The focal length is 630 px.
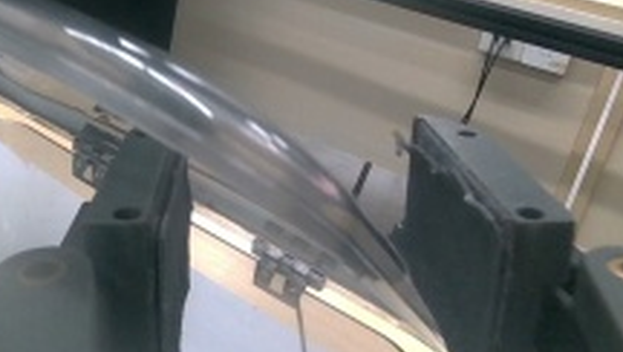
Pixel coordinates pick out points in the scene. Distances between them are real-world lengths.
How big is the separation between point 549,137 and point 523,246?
1341mm

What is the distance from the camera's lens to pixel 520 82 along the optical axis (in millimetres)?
1311

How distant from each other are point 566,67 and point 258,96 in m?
0.750

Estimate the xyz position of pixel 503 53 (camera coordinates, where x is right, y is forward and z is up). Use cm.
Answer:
(38.3, 129.6, 25.0)

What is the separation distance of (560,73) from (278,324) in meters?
1.181

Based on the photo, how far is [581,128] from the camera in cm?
130.3

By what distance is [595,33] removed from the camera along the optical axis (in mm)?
903

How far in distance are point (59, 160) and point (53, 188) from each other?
0.057 feet

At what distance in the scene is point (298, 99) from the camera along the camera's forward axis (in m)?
1.604

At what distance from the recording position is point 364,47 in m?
1.456

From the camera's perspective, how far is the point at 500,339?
82 millimetres

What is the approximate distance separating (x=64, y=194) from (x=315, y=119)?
1.328 meters

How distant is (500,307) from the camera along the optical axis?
0.081 m

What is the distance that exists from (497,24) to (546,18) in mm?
68

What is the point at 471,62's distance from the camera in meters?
1.344

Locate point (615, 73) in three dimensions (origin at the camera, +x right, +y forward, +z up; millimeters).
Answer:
(575, 1245, 198)

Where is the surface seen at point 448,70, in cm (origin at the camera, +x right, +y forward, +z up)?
(29.1, 137.3, 22.9)

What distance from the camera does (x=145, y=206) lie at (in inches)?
3.01
